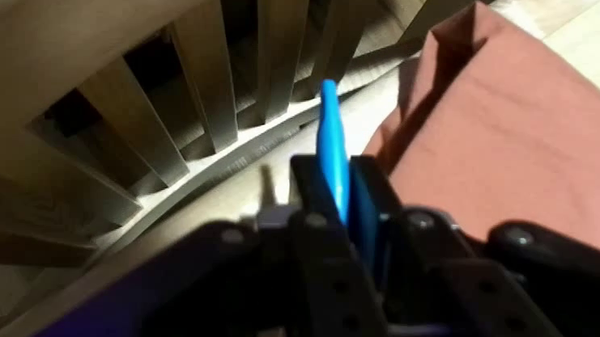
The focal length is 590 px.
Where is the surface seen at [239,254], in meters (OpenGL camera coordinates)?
(-0.012, -0.017, -0.115)

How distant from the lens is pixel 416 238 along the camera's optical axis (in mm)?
126

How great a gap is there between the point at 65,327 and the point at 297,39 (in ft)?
0.84

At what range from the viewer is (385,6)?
115.0cm

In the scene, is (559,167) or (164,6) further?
(559,167)

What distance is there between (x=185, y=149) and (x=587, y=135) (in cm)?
26.1

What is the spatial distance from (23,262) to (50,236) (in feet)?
0.07

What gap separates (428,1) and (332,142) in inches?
12.62

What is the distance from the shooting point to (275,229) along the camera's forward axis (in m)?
0.14

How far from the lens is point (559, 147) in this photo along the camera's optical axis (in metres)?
0.22

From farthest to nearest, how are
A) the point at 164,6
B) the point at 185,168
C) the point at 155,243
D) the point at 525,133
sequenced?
1. the point at 185,168
2. the point at 155,243
3. the point at 525,133
4. the point at 164,6

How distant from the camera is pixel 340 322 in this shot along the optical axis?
0.09 m

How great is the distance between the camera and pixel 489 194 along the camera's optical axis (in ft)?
0.70

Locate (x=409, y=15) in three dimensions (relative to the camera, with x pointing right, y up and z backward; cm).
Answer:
(20.7, 29.4, -115.8)

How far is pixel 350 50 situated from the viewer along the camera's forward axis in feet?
1.28

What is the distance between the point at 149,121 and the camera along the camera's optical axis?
0.973 ft

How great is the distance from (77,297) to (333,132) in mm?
146

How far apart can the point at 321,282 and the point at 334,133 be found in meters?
0.07

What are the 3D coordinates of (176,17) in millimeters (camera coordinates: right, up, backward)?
(-44, 54, -206)

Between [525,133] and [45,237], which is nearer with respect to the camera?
[525,133]

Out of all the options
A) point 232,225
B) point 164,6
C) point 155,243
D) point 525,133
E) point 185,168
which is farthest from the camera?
point 185,168

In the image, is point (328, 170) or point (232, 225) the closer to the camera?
point (232, 225)

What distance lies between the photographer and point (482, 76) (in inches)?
8.46
